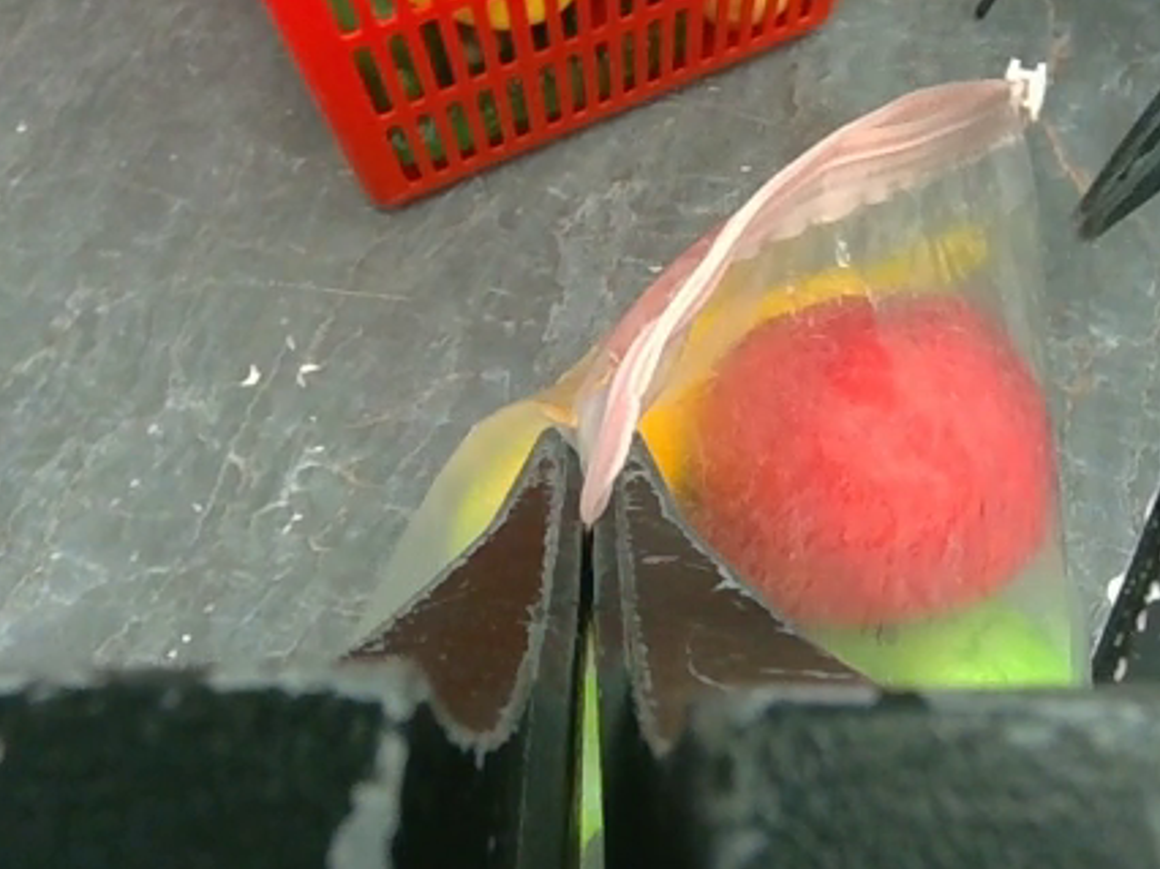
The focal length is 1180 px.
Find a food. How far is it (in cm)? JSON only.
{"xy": [872, 437], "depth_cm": 23.7}
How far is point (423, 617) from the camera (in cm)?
9.0
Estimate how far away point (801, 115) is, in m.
0.578
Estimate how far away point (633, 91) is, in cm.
57.3
